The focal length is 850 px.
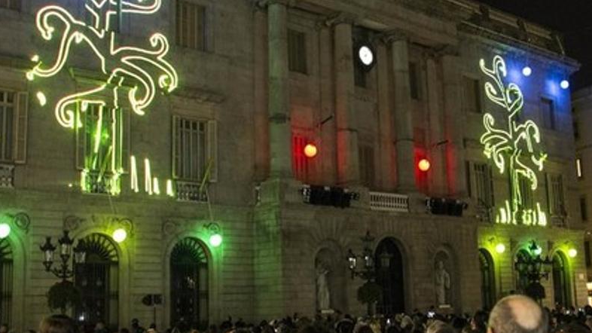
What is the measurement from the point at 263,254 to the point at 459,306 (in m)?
10.3

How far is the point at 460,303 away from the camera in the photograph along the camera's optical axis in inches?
1453

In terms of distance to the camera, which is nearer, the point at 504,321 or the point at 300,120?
the point at 504,321

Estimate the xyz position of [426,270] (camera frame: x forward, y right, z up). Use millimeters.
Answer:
(35728, 5453, -4315)

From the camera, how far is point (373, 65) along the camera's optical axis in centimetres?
3676

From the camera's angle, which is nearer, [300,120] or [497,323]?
[497,323]

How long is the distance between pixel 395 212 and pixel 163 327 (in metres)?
10.8

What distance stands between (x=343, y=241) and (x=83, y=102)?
36.5 ft

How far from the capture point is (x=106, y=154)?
2851 cm

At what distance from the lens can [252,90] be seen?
32.9 metres

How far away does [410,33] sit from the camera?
3729cm

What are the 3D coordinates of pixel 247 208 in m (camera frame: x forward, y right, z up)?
(31.95, -1.80, -1.55)

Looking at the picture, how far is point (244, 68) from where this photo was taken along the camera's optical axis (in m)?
32.7

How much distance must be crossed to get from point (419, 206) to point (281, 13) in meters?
10.1

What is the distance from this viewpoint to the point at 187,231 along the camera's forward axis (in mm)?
30131

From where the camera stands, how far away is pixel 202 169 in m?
31.1

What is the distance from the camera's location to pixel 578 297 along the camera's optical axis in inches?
1792

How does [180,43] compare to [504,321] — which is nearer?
[504,321]

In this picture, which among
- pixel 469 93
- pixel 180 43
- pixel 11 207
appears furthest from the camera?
pixel 469 93

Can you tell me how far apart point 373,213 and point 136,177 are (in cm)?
983

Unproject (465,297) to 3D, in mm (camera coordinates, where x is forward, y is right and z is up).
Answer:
(37049, 7315, -5646)

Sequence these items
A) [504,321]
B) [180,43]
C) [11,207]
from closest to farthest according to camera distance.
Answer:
1. [504,321]
2. [11,207]
3. [180,43]

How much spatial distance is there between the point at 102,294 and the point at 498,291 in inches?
804
